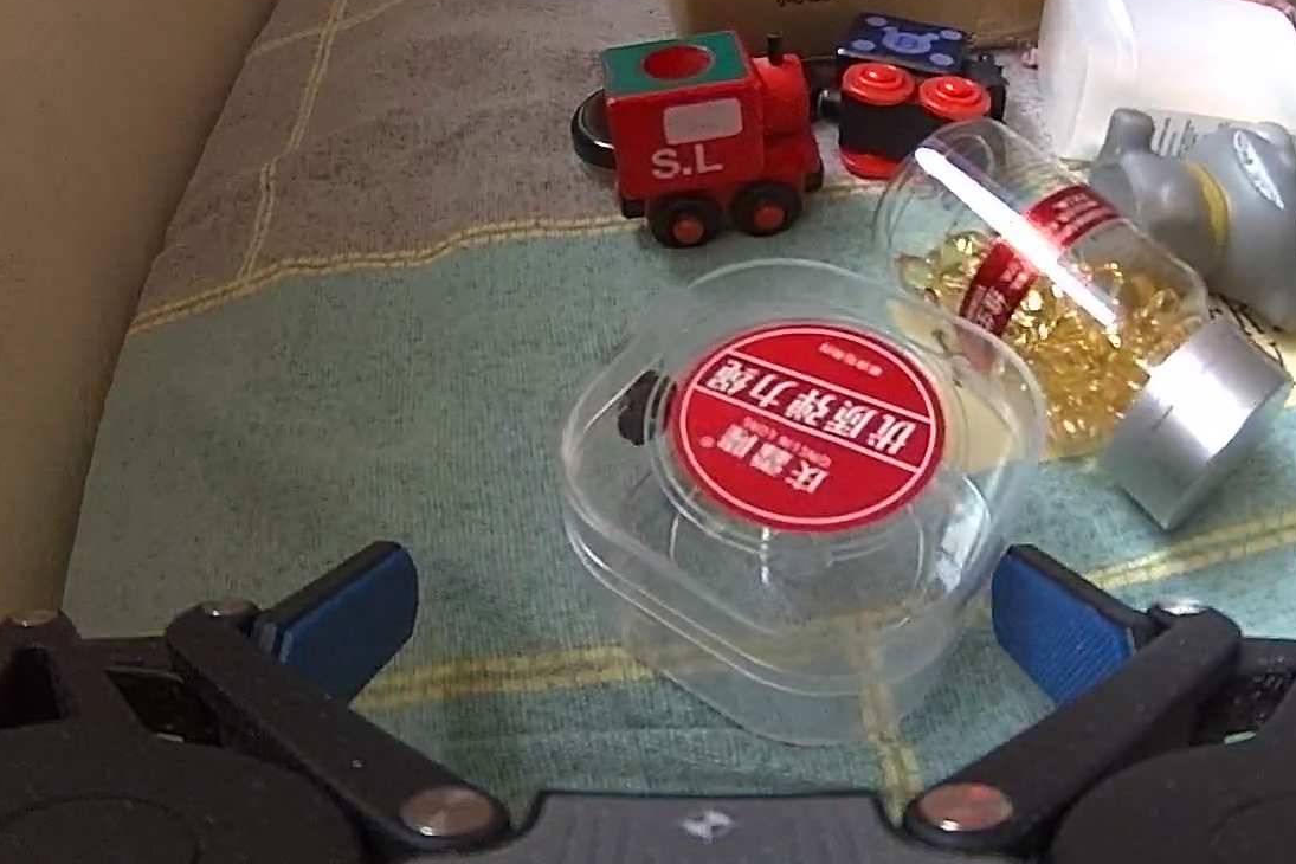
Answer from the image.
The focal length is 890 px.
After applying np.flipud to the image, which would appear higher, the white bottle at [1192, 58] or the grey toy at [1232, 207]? The grey toy
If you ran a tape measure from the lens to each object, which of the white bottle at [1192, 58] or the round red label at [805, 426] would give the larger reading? The white bottle
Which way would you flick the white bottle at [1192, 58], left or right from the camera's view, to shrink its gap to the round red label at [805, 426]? Left
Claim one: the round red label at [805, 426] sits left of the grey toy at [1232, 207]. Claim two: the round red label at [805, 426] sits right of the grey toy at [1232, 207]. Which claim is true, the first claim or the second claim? The first claim
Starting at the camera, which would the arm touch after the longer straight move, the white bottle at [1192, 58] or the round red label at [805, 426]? The white bottle
